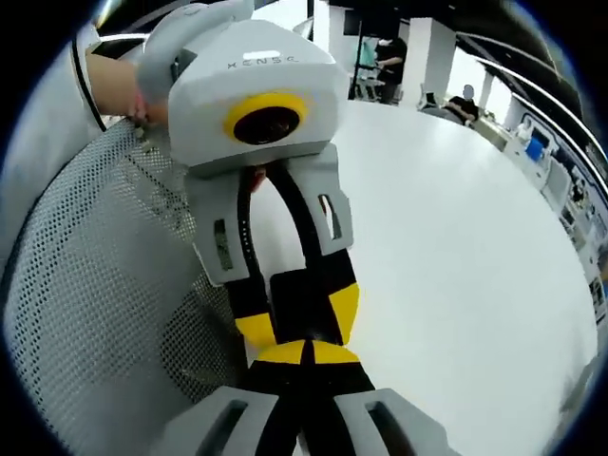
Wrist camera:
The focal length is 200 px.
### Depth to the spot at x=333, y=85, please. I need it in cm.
4.8 cm or so.

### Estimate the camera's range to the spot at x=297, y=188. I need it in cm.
Somewhere near 10.8 cm.

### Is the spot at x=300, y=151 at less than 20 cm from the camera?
Yep

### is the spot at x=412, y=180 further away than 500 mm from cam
Nope

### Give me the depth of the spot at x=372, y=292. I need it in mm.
That's 161 mm.

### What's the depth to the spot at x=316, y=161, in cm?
I'd say 10.5 cm.

